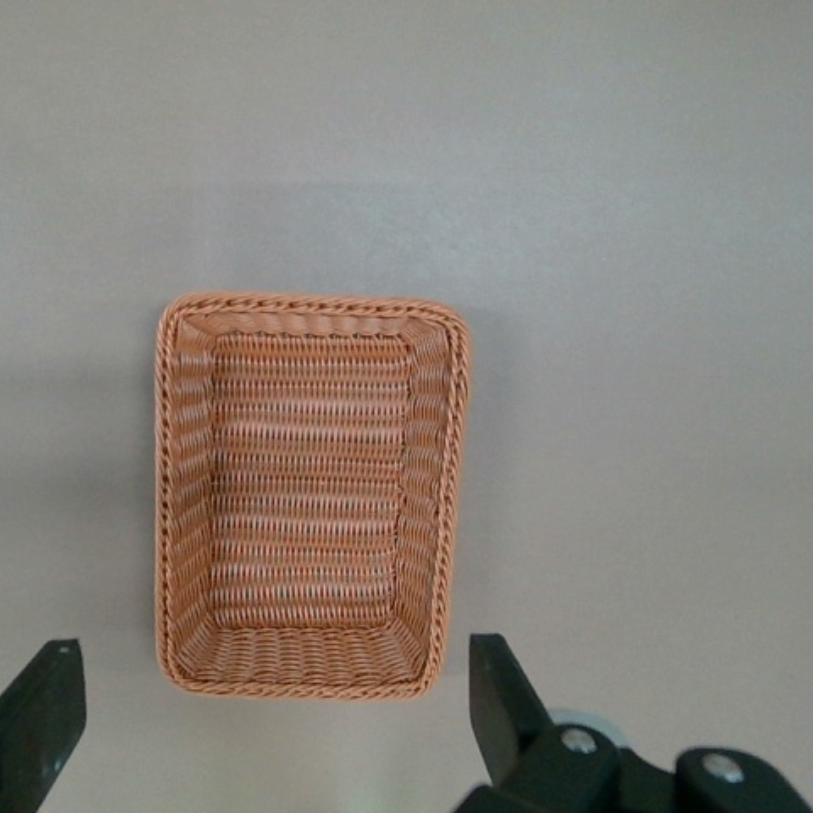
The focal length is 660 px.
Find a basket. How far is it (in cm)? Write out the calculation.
Pixel: (309, 492)
Opposite edges: (298, 696), (315, 299)
Apparent size = √((315 − 298)² + (696 − 299)²) = 397 px
Real size ≈ 33.8 cm
Depth = focal length × real size / apparent size = 660 × 33.8 / 397 = 56.2 cm
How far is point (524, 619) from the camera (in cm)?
61.4
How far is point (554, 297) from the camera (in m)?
0.563
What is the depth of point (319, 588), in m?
0.607
